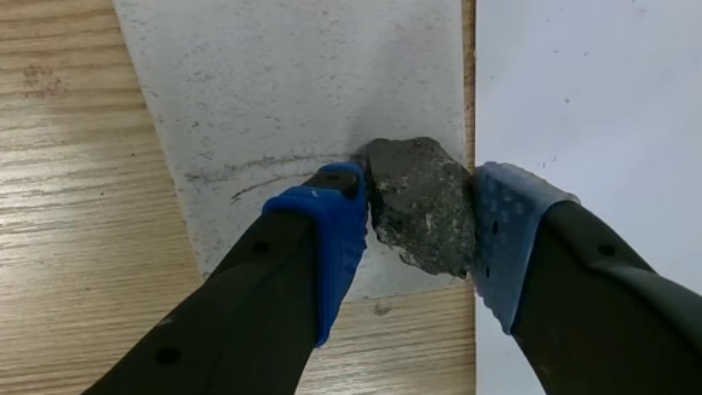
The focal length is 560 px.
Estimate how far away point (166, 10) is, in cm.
9.3
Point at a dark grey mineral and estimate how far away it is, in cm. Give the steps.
Pixel: (423, 203)
Edge pixels: (371, 212), (472, 205)
Size in pixels = sqrt((472 - 371)^2 + (212 - 205)^2) = 101 px
Actual size ≈ 2.2 cm
Depth = focal length * actual size / size in pixels = 560 * 2.2 / 101 = 12.2 cm
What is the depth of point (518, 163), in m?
0.127
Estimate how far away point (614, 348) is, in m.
0.086
